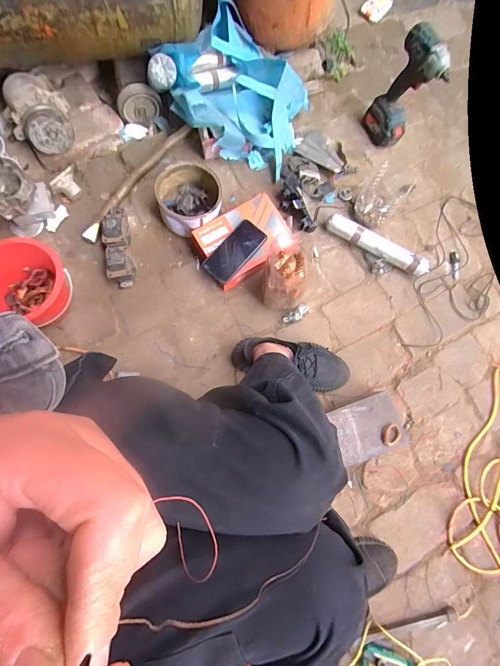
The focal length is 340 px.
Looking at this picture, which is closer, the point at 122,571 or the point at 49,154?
the point at 122,571

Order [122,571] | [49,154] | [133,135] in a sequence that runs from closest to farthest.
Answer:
[122,571] → [49,154] → [133,135]

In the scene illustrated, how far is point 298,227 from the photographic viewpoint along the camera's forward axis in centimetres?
87.4

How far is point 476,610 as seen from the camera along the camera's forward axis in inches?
27.53

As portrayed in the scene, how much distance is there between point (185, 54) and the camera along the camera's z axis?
812mm

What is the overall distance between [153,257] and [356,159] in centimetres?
62.3

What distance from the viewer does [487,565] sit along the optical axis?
2.351ft

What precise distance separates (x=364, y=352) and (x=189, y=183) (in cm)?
60.5

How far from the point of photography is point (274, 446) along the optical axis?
0.329 meters

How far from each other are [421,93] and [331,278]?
26.57 inches

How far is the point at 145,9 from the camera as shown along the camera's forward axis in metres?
0.699

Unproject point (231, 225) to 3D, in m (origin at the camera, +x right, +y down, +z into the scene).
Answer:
(-0.045, -0.257, 0.813)

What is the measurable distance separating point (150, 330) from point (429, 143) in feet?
3.133

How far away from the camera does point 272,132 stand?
0.897 m

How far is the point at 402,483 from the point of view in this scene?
756mm

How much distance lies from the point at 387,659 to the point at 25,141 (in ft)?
4.522

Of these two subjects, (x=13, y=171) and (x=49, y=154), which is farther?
(x=49, y=154)

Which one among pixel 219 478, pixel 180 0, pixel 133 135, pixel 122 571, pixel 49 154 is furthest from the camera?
pixel 133 135

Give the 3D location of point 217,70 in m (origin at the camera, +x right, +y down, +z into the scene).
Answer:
(-0.087, -0.711, 0.917)

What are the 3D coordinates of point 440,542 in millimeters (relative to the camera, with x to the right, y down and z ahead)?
(408, 450, 726)

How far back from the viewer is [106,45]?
75.0 centimetres

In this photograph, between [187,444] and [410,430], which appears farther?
[410,430]

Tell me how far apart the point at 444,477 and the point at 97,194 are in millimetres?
1069
